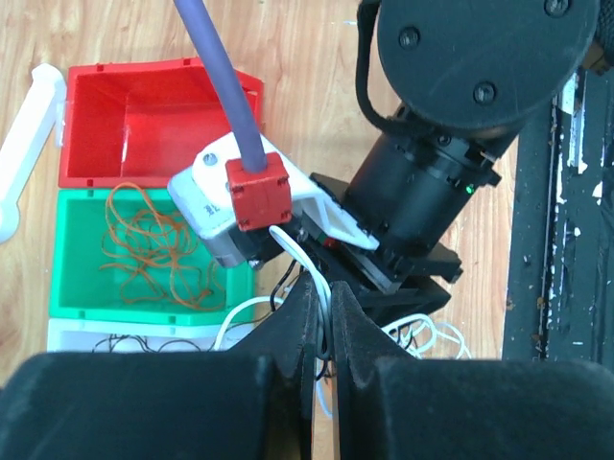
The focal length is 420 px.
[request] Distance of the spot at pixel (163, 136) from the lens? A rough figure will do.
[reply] 47 cm
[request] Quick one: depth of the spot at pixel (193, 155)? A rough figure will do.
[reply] 46 cm
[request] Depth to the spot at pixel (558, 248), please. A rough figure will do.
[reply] 38 cm
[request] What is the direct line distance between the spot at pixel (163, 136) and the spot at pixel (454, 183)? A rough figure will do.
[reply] 37 cm
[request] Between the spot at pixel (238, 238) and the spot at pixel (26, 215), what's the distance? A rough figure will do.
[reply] 46 cm
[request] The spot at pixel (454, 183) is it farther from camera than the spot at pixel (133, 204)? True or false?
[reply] false
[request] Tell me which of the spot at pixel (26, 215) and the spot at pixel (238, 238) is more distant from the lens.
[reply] the spot at pixel (26, 215)
